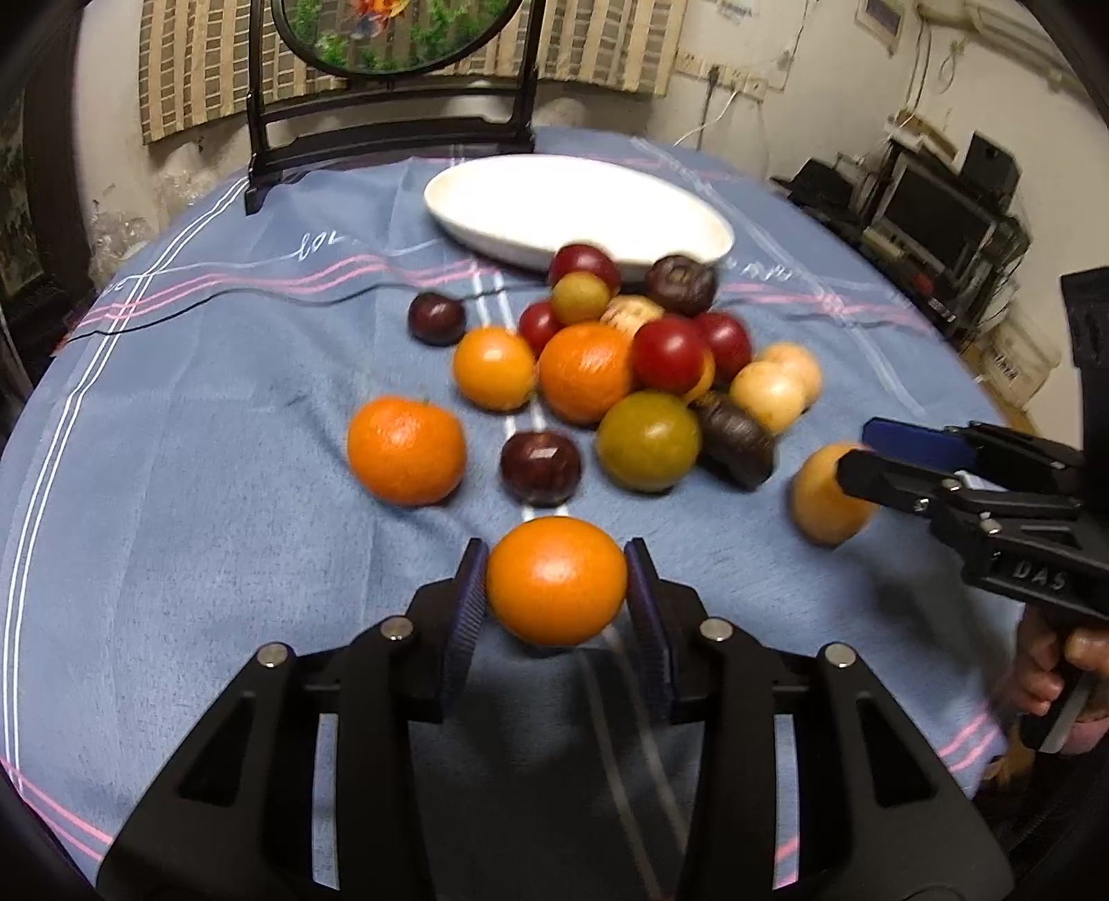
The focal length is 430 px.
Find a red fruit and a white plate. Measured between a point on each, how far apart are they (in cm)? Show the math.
Red fruit: at (667, 348), depth: about 15.7 cm
White plate: at (513, 208), depth: about 33.6 cm
Offset in the image plane: about 18.7 cm
Depth offset = 33.6 - 15.7 = 17.9 cm
Distance = sqrt(offset in the image plane^2 + depth offset^2) = sqrt(18.7^2 + 17.9^2) = 25.9 cm
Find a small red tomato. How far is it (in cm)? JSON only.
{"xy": [575, 258], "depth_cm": 20.3}
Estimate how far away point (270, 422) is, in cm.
16.7
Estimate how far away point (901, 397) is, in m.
0.256
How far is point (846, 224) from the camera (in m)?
0.919
